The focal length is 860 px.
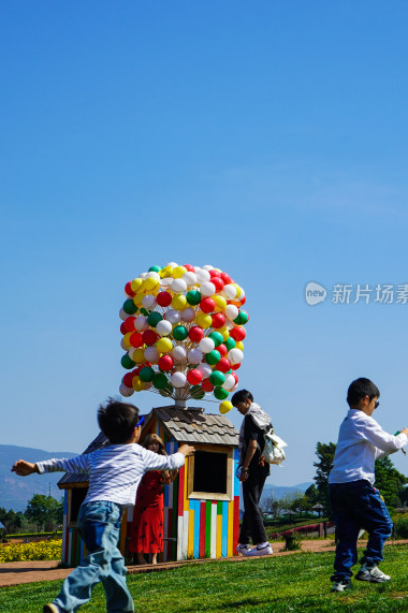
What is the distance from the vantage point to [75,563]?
1748 cm

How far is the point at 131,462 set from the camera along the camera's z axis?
651cm

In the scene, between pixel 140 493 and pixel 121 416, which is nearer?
pixel 121 416

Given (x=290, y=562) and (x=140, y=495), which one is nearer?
(x=290, y=562)

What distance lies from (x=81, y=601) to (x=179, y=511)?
378 inches

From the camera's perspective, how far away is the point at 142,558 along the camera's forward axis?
15343 mm

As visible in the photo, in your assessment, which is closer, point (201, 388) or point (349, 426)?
point (349, 426)

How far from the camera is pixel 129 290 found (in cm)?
1657

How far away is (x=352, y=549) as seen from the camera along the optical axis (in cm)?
755

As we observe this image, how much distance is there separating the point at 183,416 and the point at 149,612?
870 cm

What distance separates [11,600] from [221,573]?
2923 mm

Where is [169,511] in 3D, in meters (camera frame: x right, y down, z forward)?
(-0.63, 3.72, 15.60)

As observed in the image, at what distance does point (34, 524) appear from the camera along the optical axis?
253ft

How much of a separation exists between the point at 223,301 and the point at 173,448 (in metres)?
2.92

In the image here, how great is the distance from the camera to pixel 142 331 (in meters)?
16.1

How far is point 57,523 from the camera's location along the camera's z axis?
6814 cm

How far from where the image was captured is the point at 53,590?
38.9 feet

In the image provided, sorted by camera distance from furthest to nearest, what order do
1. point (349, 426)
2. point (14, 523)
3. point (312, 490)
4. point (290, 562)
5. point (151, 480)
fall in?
point (312, 490) → point (14, 523) → point (151, 480) → point (290, 562) → point (349, 426)

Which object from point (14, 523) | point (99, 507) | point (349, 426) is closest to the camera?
point (99, 507)

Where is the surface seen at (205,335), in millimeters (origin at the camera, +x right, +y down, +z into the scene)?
(29, 552, 16248)

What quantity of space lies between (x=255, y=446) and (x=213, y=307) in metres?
4.16

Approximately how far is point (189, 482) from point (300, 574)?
6.19 meters

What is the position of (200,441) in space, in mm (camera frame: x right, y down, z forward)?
(-71, 2499, 15878)
